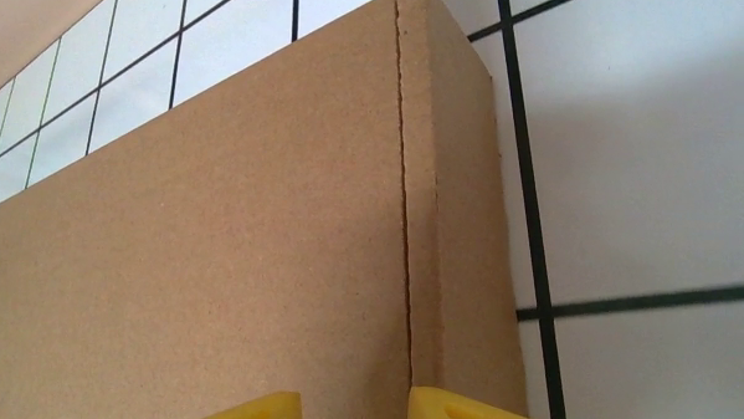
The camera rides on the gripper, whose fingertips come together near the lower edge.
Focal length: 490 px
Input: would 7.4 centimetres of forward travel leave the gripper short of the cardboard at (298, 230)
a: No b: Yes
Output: a: No
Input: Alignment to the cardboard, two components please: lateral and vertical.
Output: left: 1.5 centimetres and up: 1.3 centimetres
